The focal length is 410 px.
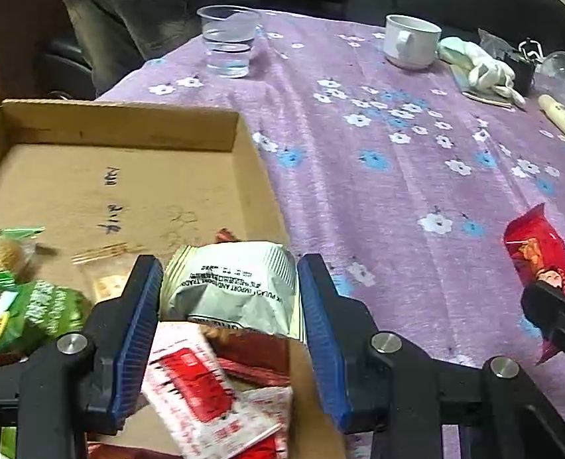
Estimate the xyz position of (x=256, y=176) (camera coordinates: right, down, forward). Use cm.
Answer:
(-1.6, -3.3, 25.2)

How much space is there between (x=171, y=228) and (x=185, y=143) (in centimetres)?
9.0

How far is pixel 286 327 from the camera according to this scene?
0.107 meters

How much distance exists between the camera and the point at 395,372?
0.245 feet

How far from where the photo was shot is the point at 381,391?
0.074 meters

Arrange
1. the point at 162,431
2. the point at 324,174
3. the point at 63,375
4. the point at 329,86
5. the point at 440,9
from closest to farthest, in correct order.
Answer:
the point at 63,375, the point at 162,431, the point at 324,174, the point at 329,86, the point at 440,9

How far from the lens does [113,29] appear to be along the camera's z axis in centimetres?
69.9

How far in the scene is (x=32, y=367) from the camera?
0.066 m

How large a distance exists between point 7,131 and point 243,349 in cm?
24.7

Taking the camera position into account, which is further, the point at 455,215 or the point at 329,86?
the point at 329,86

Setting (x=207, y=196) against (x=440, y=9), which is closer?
(x=207, y=196)

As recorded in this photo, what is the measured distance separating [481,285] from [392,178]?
117 mm

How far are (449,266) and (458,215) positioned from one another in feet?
0.190

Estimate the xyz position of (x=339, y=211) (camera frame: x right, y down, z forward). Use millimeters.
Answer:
(38, -11, 271)

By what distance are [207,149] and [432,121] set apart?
0.798ft

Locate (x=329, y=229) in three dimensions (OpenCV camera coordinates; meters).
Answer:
(0.029, 0.000, 0.254)

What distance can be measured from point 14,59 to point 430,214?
4.132ft

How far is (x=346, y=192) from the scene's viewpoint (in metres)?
0.292

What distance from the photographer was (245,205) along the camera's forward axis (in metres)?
0.264

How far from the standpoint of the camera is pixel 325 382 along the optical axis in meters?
0.085

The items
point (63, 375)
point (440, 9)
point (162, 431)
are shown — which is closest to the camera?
point (63, 375)

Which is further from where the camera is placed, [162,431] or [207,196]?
[207,196]

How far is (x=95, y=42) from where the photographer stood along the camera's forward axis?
73.7 cm
